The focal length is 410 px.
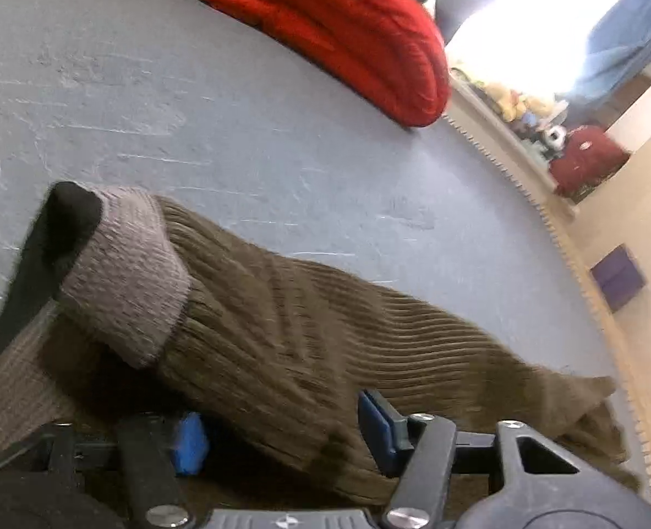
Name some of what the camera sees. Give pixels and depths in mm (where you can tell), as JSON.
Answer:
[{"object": "folded red blanket", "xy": [334, 23], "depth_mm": 729}, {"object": "lighter grey ribbed waistband", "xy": [126, 276]}, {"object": "dark olive-brown ribbed knit pants", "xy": [279, 315]}, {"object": "grey-blue bed cover", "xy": [26, 84], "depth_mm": 256}]

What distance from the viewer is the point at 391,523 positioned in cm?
5.9

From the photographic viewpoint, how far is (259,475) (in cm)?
15.4

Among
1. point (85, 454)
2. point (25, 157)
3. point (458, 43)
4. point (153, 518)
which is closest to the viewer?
point (153, 518)

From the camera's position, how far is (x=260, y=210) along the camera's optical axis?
339 mm

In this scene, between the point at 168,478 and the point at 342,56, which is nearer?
the point at 168,478

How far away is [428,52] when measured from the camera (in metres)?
0.74

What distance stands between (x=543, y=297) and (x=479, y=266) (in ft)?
0.97

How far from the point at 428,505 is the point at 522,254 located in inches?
36.62

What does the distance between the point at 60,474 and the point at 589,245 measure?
1.99 metres

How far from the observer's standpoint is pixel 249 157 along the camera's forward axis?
38.5cm

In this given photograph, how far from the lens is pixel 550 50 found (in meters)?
1.71

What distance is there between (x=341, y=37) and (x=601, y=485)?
2.801ft

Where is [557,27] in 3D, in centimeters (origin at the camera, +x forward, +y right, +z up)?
(167.8, 125.7, 128.2)

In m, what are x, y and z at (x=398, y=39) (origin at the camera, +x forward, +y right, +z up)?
(0.723, 0.150, 0.443)

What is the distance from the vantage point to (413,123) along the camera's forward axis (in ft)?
2.87

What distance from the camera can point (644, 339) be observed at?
124.1cm

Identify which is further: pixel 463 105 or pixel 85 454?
pixel 463 105
